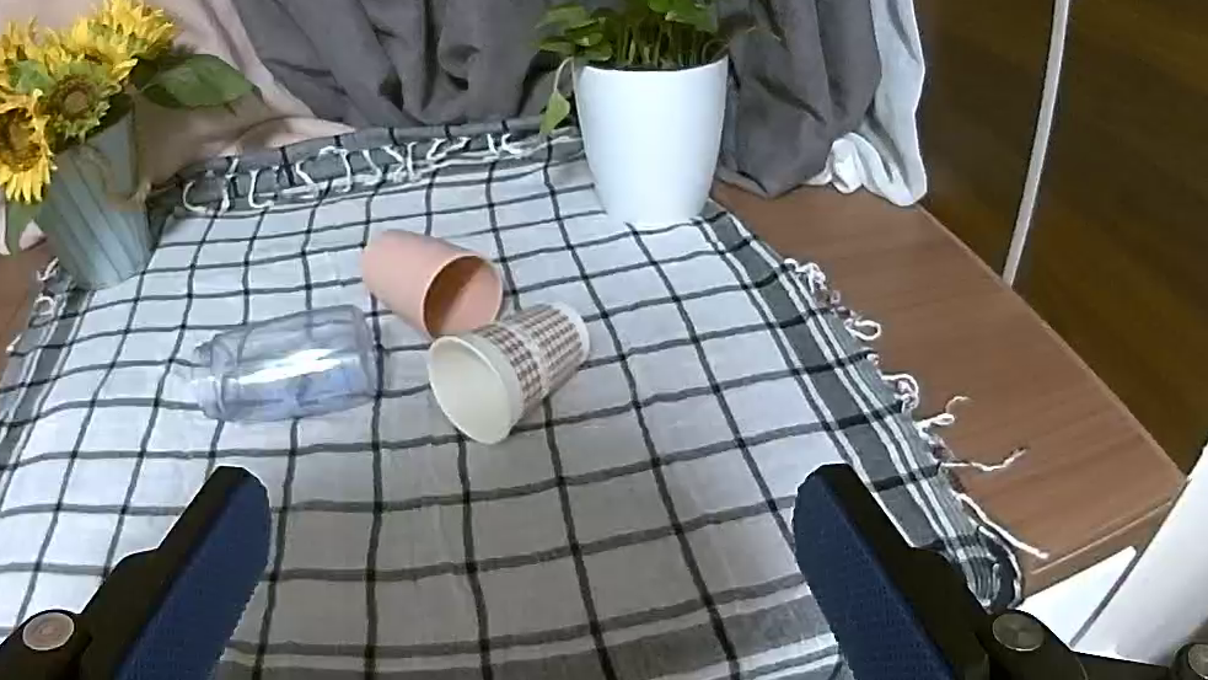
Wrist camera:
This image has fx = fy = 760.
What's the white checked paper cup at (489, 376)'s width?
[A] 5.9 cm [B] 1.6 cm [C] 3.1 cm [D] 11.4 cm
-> [A] 5.9 cm
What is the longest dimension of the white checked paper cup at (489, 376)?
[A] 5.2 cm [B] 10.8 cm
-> [B] 10.8 cm
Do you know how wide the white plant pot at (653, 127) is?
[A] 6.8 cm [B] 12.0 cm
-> [B] 12.0 cm
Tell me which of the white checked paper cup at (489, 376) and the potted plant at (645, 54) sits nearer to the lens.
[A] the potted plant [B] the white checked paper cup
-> [B] the white checked paper cup
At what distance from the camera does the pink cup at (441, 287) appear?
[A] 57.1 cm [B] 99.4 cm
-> [A] 57.1 cm
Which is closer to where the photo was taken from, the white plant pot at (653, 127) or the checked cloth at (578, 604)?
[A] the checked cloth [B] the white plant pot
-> [A] the checked cloth
